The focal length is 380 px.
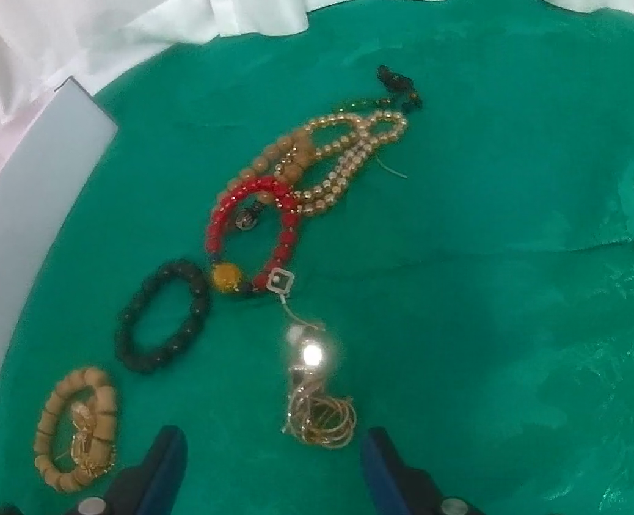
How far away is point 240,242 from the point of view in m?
0.236

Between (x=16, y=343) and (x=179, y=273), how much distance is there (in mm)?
223

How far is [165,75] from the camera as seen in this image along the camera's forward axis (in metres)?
0.446

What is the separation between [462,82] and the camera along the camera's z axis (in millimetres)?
256

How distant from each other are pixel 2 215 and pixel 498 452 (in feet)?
1.422

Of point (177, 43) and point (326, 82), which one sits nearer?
point (326, 82)

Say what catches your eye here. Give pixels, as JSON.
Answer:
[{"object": "red bead bracelet", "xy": [255, 234]}]

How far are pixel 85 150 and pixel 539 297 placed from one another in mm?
449

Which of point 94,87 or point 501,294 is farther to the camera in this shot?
point 94,87

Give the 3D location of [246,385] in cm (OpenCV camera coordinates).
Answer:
(-3.6, 6.6, 18.4)

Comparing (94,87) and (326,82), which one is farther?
(94,87)

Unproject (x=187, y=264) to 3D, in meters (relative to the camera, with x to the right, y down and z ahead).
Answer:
(-0.084, 0.003, 0.235)

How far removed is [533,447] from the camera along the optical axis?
12.7 centimetres

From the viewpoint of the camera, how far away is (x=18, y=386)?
0.247 metres

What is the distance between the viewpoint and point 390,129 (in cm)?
24.6

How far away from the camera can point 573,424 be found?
125 mm

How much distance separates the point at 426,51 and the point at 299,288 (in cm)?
24.7

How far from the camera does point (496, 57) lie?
0.865 ft
